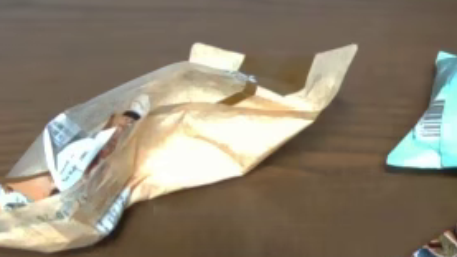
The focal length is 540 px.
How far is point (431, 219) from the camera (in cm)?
29.3
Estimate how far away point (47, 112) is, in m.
0.37
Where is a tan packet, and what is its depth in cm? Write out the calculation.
Position in the image: (175, 132)
Opposite edges: (111, 91), (164, 193)
Apparent size = √((164 − 111)² + (193 − 91)²) = 115 px
True size ≈ 6.4 cm
Depth = focal length × true size / apparent size = 540 × 6.4 / 115 = 30.1 cm
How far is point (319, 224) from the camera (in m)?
0.29
